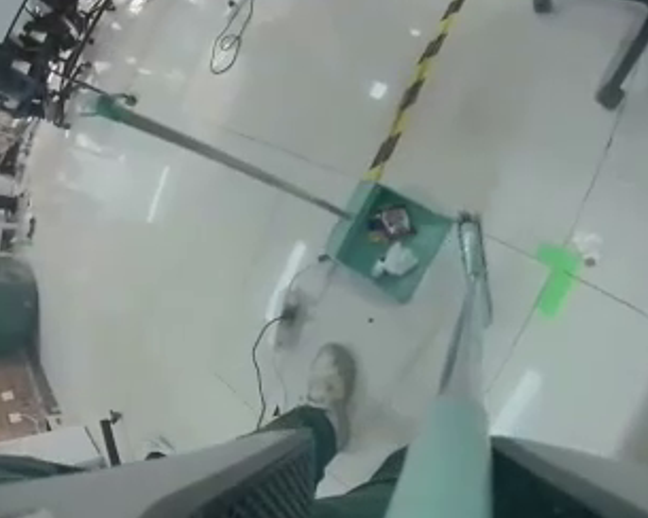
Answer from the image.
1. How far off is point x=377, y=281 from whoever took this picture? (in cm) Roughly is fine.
Roughly 81 cm.
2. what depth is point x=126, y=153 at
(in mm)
Depth: 1792 mm.
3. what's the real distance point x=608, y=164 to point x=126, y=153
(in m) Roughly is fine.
It comes to 2.23 m.
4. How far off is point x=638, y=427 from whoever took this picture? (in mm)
It's roughly 441 mm from the lens.
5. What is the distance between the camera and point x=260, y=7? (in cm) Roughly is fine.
It's about 132 cm away.
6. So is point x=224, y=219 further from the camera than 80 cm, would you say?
yep
